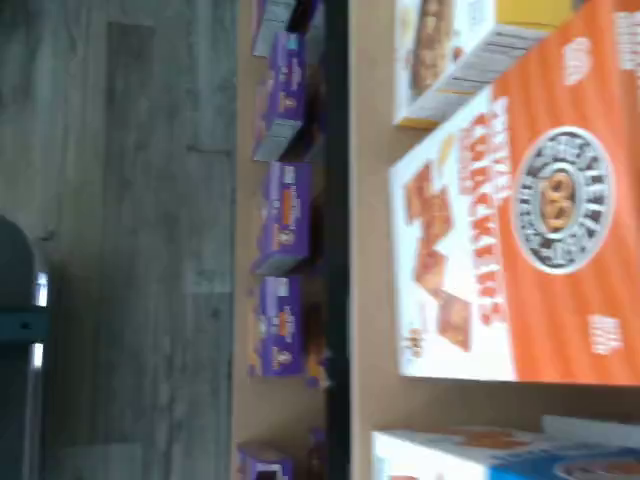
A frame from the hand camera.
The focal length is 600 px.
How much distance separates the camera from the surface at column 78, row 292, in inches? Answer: approx. 40.2 inches
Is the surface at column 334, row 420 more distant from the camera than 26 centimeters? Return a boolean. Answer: true
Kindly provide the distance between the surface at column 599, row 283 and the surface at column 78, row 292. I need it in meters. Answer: approx. 0.962 meters
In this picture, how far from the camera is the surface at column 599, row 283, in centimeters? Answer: approx. 21.3 centimeters
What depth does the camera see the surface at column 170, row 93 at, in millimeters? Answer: approx. 1135 millimeters
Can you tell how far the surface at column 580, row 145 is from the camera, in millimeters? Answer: approx. 224 millimeters
